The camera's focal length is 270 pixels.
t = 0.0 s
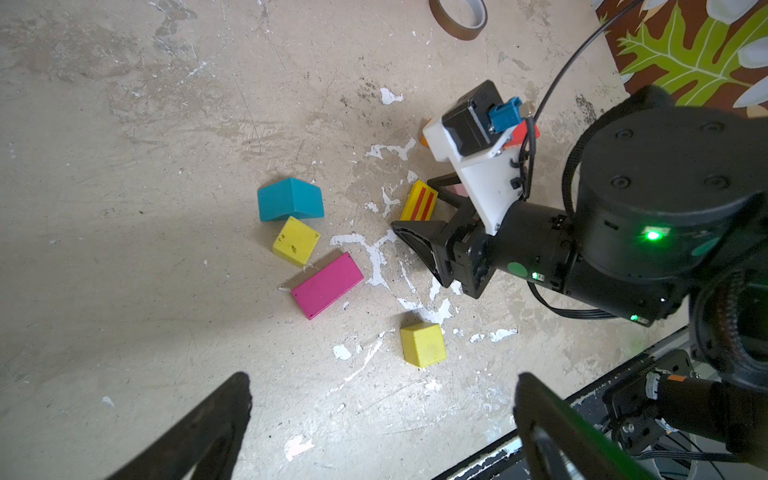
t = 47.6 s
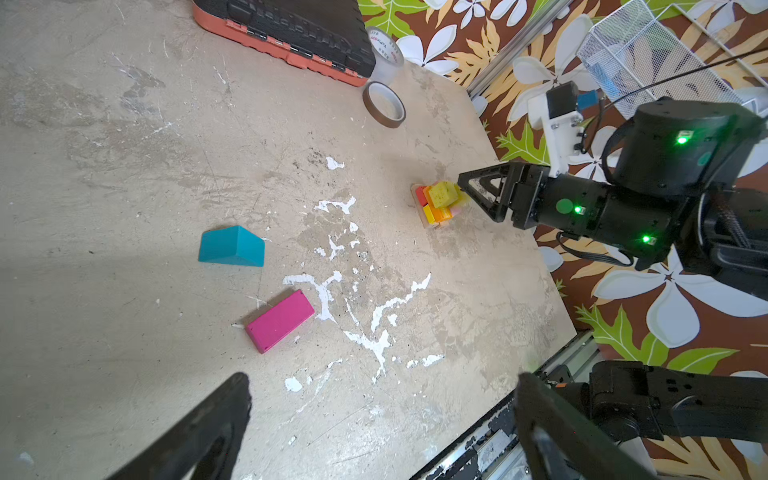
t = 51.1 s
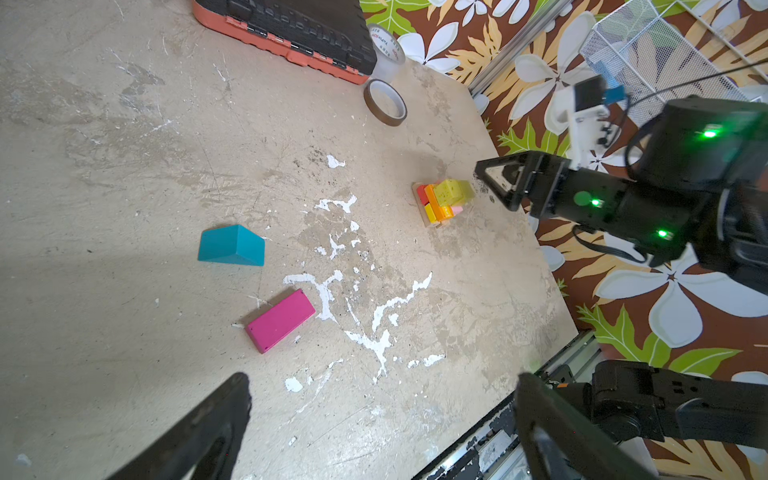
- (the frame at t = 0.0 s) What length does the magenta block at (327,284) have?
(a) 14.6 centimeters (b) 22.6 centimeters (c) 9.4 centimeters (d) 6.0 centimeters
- d
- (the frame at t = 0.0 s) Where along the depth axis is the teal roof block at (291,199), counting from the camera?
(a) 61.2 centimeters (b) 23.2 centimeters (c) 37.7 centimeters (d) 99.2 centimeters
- b
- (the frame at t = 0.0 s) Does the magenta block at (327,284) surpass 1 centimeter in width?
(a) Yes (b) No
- a
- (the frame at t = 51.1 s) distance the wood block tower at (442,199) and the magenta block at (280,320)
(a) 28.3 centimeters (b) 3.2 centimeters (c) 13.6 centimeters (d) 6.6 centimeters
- a
